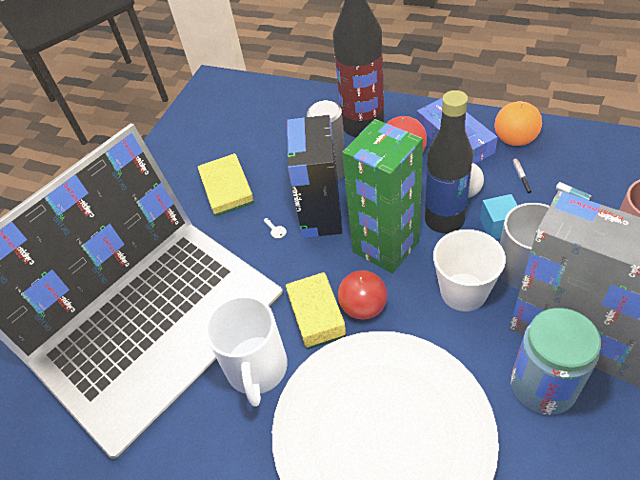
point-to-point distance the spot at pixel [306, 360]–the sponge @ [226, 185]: 34.9 centimetres.
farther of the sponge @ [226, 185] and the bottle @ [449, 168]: The sponge.
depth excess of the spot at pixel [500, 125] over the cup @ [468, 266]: 13.0 centimetres.
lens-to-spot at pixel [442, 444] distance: 71.1 centimetres.
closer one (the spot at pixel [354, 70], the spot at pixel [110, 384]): The spot at pixel [110, 384].
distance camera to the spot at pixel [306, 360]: 78.3 centimetres.
